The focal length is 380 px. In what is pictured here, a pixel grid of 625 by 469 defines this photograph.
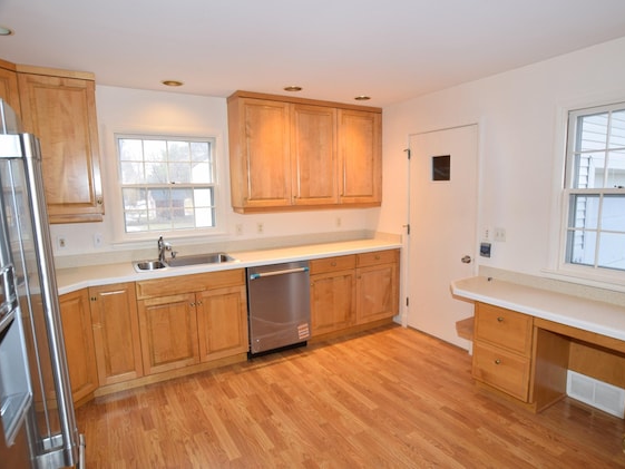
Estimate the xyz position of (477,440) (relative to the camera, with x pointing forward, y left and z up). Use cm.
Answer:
(227, -99, -124)

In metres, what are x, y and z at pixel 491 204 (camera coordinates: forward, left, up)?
(3.08, -1.46, 0.25)

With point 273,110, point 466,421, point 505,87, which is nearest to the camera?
point 466,421

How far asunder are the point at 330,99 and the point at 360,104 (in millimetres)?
379

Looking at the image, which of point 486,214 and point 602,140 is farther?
point 486,214

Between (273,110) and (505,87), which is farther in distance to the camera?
(273,110)

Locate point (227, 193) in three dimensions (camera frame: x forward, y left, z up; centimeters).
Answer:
(370, 82, 40)

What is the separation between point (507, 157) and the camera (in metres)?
2.94

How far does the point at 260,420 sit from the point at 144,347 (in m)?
1.09

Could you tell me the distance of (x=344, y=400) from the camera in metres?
2.74

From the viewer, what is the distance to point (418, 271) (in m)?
3.87

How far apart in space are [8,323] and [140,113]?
108 inches

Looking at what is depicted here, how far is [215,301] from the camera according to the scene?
3152 millimetres

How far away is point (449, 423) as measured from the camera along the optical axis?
96.3 inches

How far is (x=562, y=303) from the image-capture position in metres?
2.43

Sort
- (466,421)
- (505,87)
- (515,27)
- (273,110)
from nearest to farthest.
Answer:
1. (515,27)
2. (466,421)
3. (505,87)
4. (273,110)

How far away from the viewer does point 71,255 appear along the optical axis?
10.1 feet

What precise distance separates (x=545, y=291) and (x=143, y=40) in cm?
310

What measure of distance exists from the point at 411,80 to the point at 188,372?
9.96 ft

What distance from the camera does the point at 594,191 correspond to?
2481 millimetres

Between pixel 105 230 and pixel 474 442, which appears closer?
pixel 474 442

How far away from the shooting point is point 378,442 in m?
2.29

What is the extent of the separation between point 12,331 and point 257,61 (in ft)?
7.23
